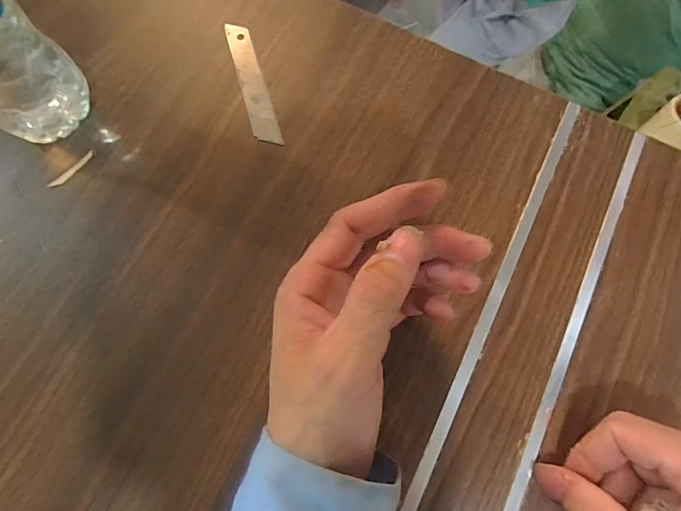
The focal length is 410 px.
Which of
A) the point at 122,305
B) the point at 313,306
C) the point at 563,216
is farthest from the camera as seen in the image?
the point at 563,216

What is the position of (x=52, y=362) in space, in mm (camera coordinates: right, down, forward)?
(-168, 62, 241)

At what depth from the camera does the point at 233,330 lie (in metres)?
0.245

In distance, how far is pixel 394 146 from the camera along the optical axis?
28.4cm

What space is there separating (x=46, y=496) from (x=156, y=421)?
66 millimetres

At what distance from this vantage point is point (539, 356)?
247 millimetres

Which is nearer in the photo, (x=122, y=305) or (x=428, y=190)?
(x=428, y=190)

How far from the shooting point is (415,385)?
0.243 m

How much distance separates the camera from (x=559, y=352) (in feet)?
0.814

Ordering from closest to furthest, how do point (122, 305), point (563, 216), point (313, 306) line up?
point (313, 306), point (122, 305), point (563, 216)

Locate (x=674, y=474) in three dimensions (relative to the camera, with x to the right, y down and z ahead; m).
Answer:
(0.148, 0.097, 0.183)

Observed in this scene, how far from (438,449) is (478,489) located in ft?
0.095

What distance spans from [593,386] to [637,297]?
2.54 inches

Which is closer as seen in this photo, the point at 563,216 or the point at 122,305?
the point at 122,305

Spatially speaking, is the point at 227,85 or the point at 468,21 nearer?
the point at 227,85

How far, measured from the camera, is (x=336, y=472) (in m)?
0.162

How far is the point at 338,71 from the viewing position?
0.991 ft

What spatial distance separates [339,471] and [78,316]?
0.182m

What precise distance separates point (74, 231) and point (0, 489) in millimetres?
146

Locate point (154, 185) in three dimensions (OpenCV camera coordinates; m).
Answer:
(-0.122, -0.046, 0.270)

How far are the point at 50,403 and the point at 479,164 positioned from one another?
0.988ft

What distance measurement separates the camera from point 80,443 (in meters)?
0.230

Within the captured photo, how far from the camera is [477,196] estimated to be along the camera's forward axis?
0.274 meters
